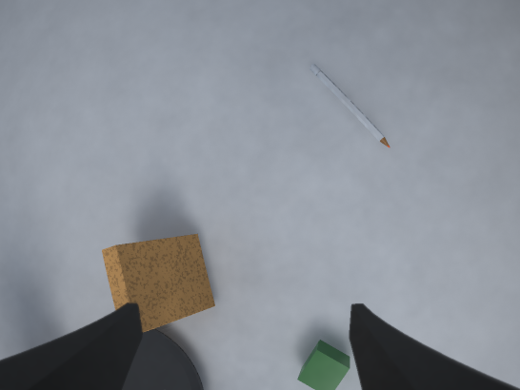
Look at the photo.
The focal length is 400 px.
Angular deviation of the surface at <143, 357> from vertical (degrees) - 90°
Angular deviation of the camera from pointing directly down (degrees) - 14°
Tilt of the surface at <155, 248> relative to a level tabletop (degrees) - 70°
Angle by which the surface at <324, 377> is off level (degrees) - 0°
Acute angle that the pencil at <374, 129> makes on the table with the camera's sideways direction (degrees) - 50°
